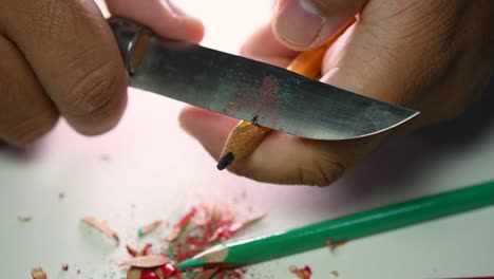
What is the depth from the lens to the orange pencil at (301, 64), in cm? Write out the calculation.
Opposite edges: (352, 18), (219, 170)
Actual size across the line of sight ≈ 5.2 cm
Size in pixels = √((352 - 219)² + (170 - 18)²) = 202 px
Focal length ≈ 760 px
Distance = focal length · actual size / size in pixels = 760 · 5.2 / 202 = 19.6 cm
